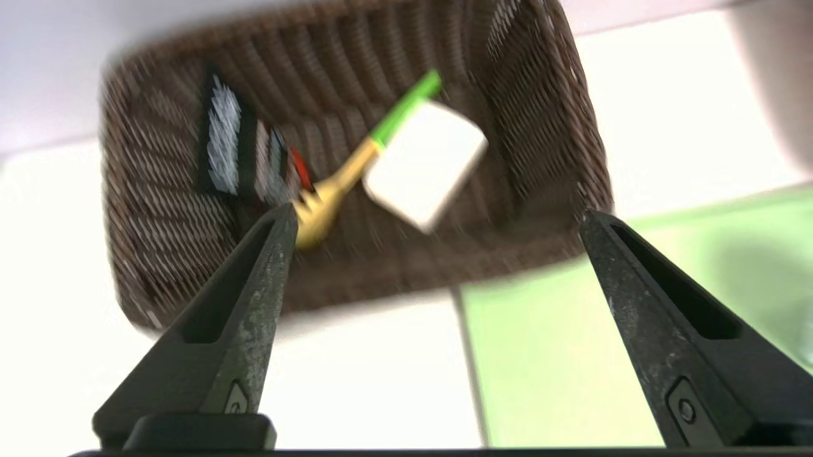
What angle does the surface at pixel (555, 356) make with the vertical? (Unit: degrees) 90
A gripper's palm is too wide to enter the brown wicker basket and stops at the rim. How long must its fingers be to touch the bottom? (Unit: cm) 10.1
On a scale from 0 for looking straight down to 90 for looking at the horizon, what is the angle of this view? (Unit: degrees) 15
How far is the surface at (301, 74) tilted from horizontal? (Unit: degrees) 82
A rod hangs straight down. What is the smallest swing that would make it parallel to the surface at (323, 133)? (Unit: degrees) 88
